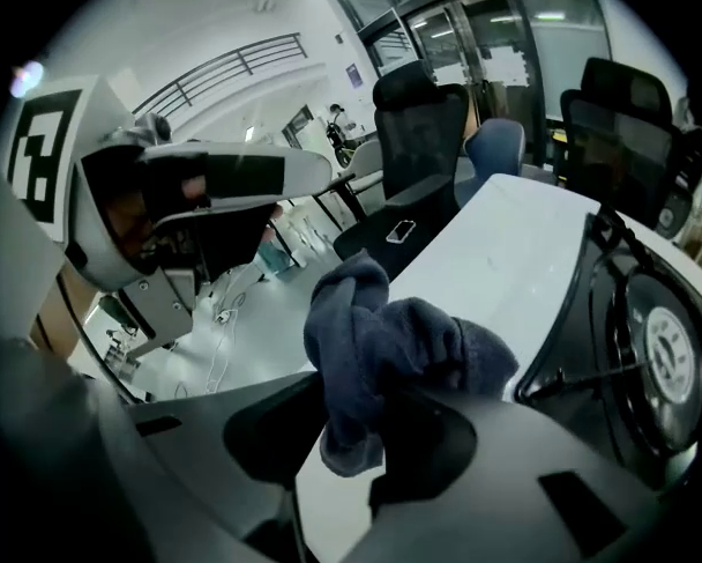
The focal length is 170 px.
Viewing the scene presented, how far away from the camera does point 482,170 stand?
85.7 cm

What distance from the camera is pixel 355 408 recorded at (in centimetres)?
7.2

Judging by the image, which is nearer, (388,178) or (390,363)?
(390,363)

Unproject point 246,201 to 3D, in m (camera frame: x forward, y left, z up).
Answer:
(0.075, 0.052, 0.040)

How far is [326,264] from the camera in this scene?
5.638 ft

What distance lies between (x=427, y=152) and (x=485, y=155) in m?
0.548

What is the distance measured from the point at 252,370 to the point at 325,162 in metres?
1.560

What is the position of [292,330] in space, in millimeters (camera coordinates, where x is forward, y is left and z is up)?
(1322, 465, -385)

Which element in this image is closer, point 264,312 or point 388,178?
point 388,178

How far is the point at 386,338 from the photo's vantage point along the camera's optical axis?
0.277 ft

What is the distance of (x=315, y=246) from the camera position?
2.033 m

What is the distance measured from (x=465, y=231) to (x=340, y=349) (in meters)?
0.278

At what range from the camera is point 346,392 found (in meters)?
0.073

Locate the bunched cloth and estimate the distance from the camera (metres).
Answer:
(381, 335), 0.085 metres

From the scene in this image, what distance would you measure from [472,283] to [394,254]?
0.548m

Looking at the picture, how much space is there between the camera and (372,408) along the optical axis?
72mm

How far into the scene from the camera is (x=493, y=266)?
19.1 cm

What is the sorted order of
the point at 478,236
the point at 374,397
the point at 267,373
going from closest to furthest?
the point at 374,397, the point at 478,236, the point at 267,373
